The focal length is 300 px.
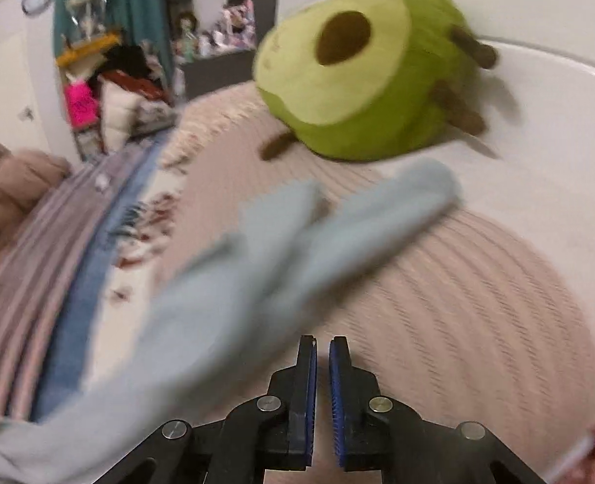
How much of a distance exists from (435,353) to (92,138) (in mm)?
2892

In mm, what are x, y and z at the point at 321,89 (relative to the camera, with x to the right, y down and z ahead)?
(26, -184, 329)

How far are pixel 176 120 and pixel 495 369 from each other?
6.249ft

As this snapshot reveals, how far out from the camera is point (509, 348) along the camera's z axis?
109 mm

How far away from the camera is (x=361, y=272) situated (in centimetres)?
16.8

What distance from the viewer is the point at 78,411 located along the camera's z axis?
0.546 feet

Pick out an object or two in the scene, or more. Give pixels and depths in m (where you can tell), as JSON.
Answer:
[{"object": "pants", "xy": [275, 267], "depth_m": 0.173}, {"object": "green avocado plush", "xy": [353, 67], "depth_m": 0.298}, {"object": "ribbed pink pillow", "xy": [461, 307], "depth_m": 0.134}, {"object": "white headboard", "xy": [568, 140]}]

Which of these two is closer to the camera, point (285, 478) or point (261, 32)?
point (285, 478)

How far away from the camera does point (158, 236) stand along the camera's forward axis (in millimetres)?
432

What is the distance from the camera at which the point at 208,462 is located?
0.190ft

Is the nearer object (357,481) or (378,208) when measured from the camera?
(357,481)

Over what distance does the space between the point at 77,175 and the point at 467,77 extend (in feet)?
3.894

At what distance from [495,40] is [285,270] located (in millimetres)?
361

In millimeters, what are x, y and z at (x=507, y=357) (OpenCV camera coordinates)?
(96, 51, 106)

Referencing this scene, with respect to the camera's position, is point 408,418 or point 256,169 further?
point 256,169

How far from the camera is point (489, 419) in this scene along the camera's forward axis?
87 millimetres

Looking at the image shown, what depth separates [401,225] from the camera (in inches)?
7.22

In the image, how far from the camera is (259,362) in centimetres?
13.9
